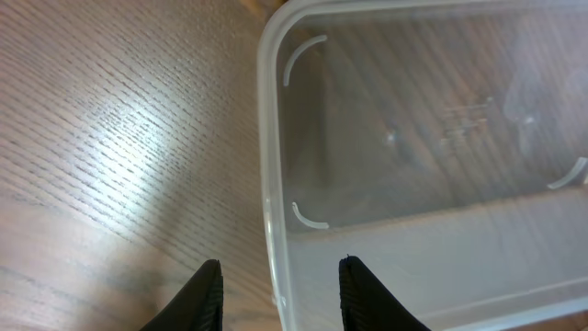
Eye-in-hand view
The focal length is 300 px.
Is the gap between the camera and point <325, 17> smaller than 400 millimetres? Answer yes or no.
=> yes
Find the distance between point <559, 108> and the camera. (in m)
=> 0.243 metres
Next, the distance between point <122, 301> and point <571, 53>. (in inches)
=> 15.8 inches
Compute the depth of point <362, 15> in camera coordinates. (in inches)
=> 7.2 inches
